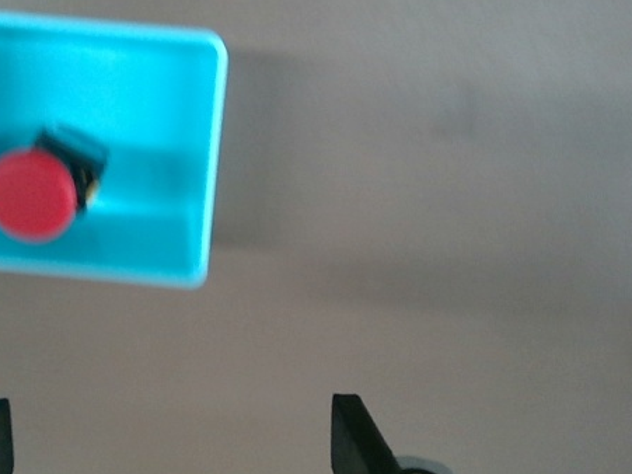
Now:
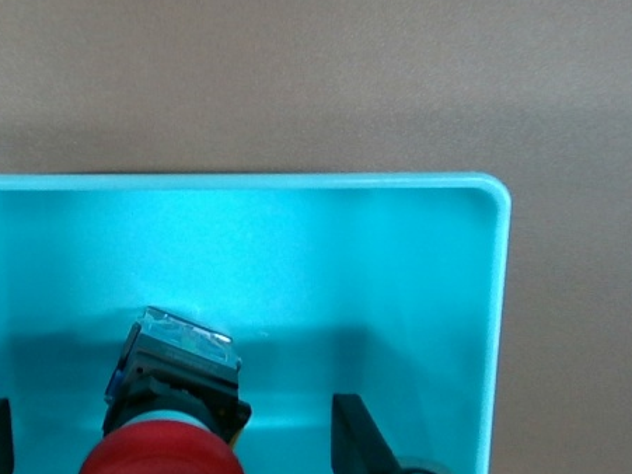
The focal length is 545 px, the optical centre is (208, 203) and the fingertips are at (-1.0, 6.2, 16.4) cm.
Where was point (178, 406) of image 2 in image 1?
[48, 154]
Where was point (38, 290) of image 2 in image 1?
out of view
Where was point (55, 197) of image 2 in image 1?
[1, 40]
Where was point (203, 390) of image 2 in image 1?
[72, 157]
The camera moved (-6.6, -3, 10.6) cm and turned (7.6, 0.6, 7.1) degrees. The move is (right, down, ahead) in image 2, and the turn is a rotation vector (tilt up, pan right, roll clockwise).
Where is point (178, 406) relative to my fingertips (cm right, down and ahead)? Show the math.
Same point in image 1: (48, 154)
Lens distortion: small
Corrected for the turn = (48, 154) rotated by (-7.6, -0.6, -7.1) degrees = (42, 247)
Disparity in y = 247 − 406 = -159 px
Pixels from centre = 247 − 203 = 44 px
Depth = (focal length × move down − pixels from centre × move ahead) ÷ disparity = (545 × (-3) − 44 × 10.6) ÷ (-159) = (-1635 − 466.4) ÷ (-159) = -2101.4 ÷ (-159) = 13.2 cm
Right of the camera = (x − centre x) × depth ÷ focal length = (178 − 208) × 13.2 ÷ 545 = -0.7 cm
Down from the camera = (y − centre y) × depth ÷ focal length = (406 − 203) × 13.2 ÷ 545 = 4.9 cm
From the fingertips = (right, down, depth) − fingertips = (-0.7, 4.9, 13.2) − (-1.0, 6.2, 16.4) = (0.3, -1.3, -3.2) cm
Would closing now pinch that exact spot? maybe
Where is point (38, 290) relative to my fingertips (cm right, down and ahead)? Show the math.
Same point in image 1: out of view, so can't triangulate
Estimated depth ≈ 18.8 cm
Right of the camera = (x − centre x) × depth ÷ focal length = (38 − 208) × 18.8 ÷ 545 = -5.9 cm
Down from the camera = (y − centre y) × depth ÷ focal length = (290 − 203) × 18.8 ÷ 545 = 3.0 cm
From the fingertips = (right, down, depth) − fingertips = (-5.9, 3.0, 18.8) − (-1.0, 6.2, 16.4) = (-4.9, -3.2, 2.4) cm
Would closing now pinch that exact spot? no
